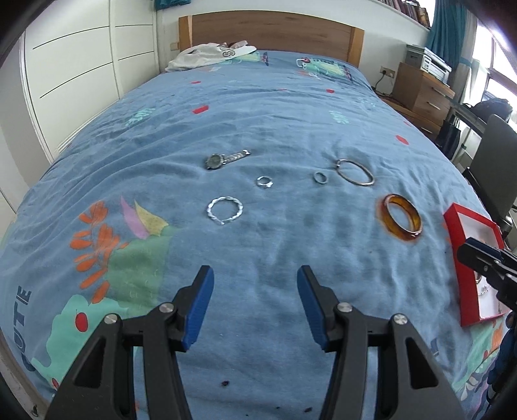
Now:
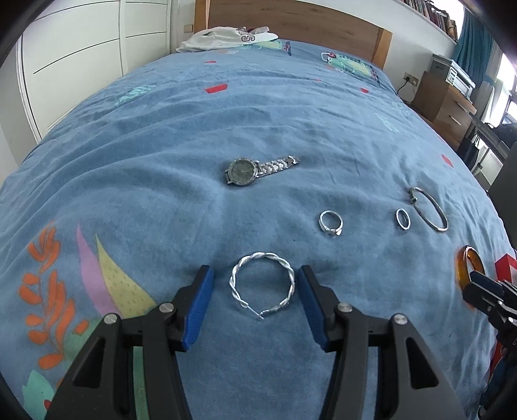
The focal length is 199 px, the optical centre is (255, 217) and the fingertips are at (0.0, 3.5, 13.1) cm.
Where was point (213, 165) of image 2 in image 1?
[199, 159]
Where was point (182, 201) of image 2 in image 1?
[183, 178]
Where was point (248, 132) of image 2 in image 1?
[220, 139]
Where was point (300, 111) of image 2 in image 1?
[257, 120]
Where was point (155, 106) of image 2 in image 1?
[159, 127]
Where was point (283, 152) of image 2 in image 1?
[241, 148]
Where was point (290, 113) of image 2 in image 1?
[250, 123]
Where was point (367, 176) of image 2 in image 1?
[295, 155]
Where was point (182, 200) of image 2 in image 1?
[183, 177]
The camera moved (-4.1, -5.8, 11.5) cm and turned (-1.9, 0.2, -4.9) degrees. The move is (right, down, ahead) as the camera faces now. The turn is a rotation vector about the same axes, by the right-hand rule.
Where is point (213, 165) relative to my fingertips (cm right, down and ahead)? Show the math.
Same point in image 1: (199, 159)
Lens distortion: too large to triangulate
Estimated depth ≈ 16.0 cm
Right of the camera ≈ -3.6 cm
Down from the camera ≈ -4.3 cm
Offset = (right, down, depth) − fingertips = (-3.6, -4.3, 16.0) − (0.0, 3.5, 13.1) = (-3.6, -7.8, 2.9) cm
Between the fingers? no
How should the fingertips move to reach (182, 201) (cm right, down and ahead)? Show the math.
Same point in image 1: (183, 178)
Lens distortion: too large to triangulate
Estimated depth ≈ 13.6 cm
Right of the camera ≈ -5.3 cm
Down from the camera ≈ -1.2 cm
Offset = (right, down, depth) − fingertips = (-5.3, -1.2, 13.6) − (0.0, 3.5, 13.1) = (-5.3, -4.7, 0.5) cm
Between the fingers? no
